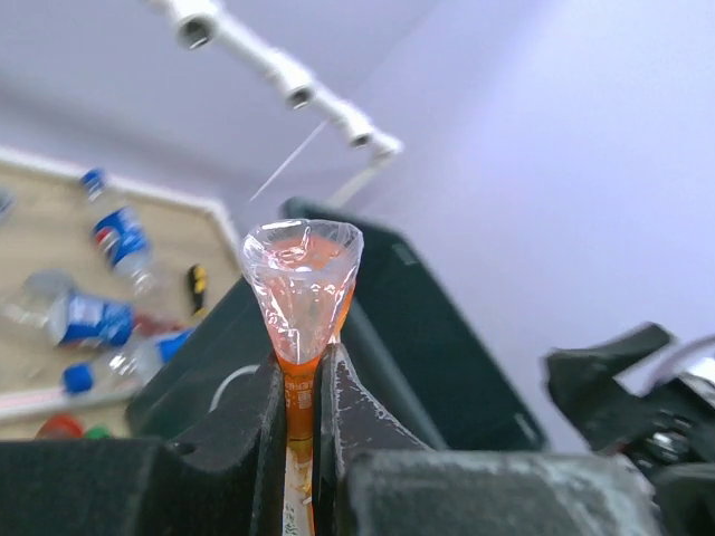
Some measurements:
**Which is nearer in depth, the spot at x=63, y=76 or the spot at x=591, y=390?**
the spot at x=591, y=390

**Can you tell how far the spot at x=568, y=73 is from the camera? (Unit: centimeters)**
76.2 cm

**Is the spot at x=371, y=373 out past 49 cm from the camera? True or false?**
false

**How far is the spot at x=306, y=175 from where the picture was taken? (Unit: centimeters)**
100.8 cm

